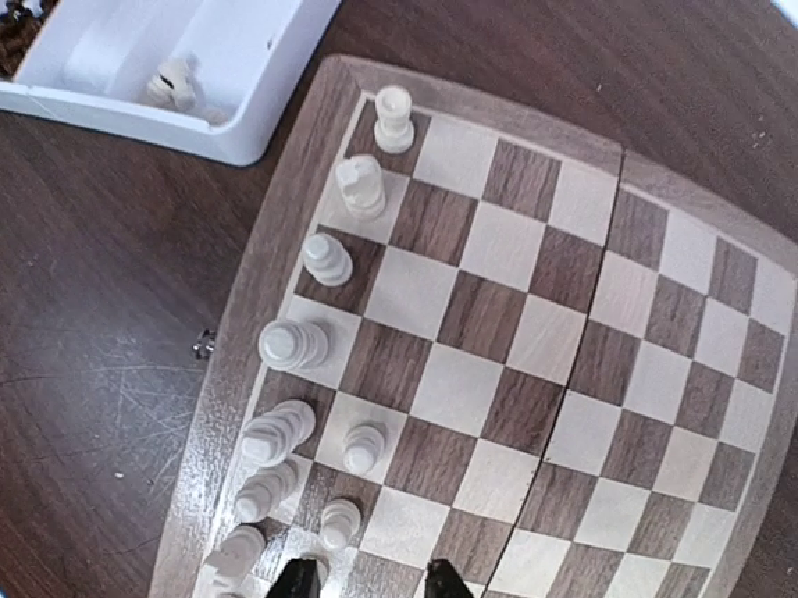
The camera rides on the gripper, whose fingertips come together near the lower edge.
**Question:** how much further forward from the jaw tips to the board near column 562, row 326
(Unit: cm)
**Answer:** about 10.4 centimeters

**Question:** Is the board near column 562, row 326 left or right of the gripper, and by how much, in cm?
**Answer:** right 8.0 centimeters

